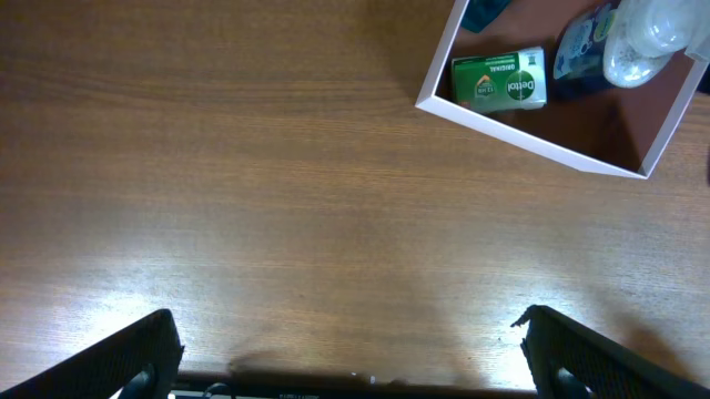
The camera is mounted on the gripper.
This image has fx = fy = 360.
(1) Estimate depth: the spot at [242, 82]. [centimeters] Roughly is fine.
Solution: 38cm.
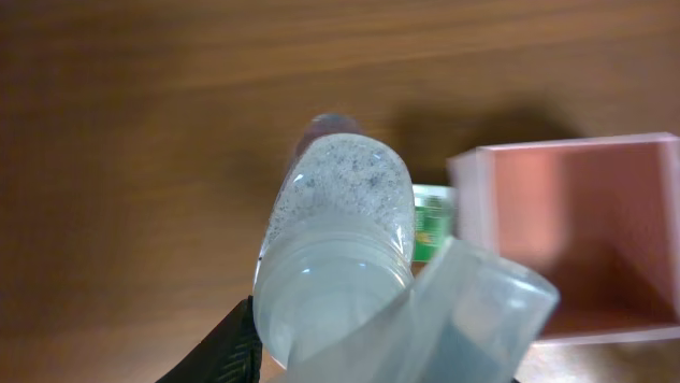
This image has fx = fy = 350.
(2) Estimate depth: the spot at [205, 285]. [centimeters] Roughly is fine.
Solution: 42cm.
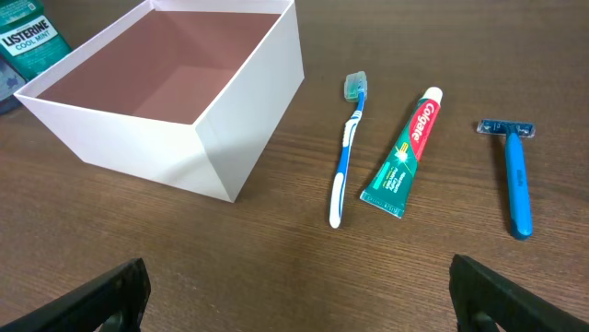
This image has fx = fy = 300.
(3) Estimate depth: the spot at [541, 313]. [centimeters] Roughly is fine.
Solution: 6cm.
